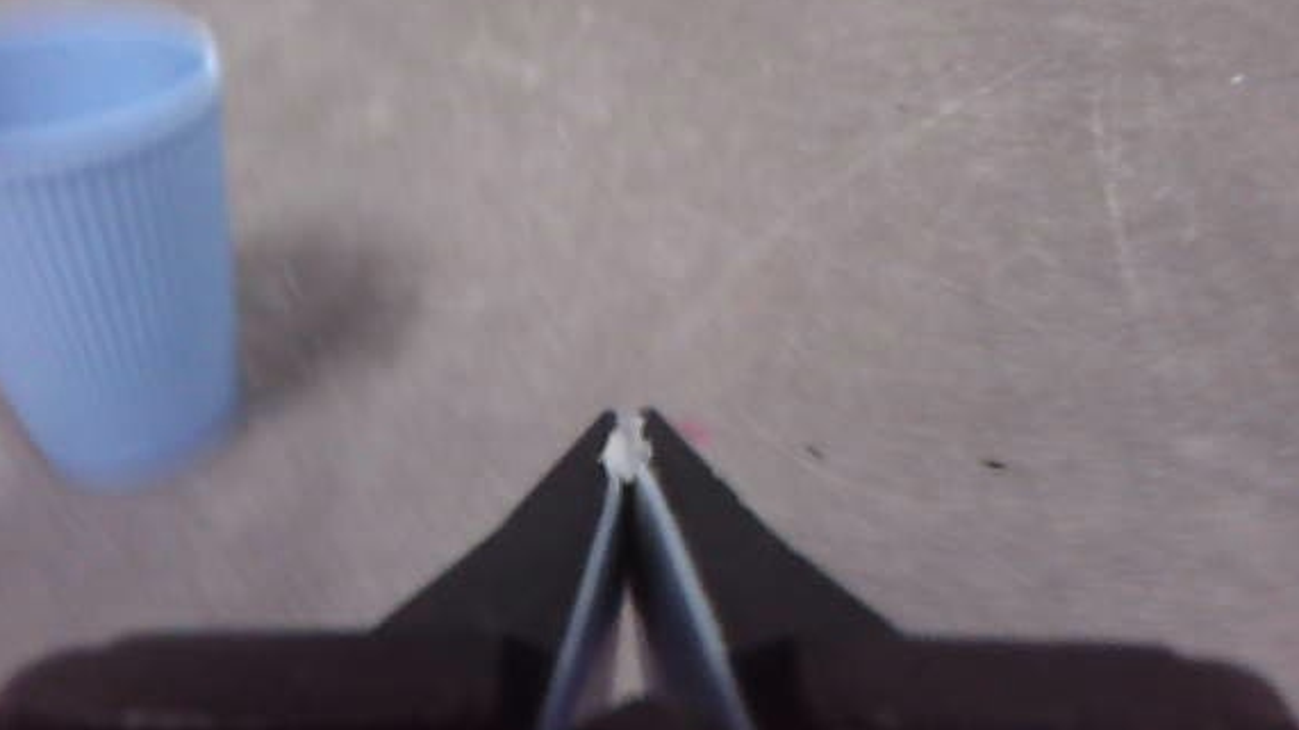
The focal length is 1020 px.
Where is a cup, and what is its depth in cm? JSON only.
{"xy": [73, 244], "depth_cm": 23.6}
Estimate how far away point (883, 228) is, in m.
0.40
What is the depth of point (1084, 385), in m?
0.33
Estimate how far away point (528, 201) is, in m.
0.41
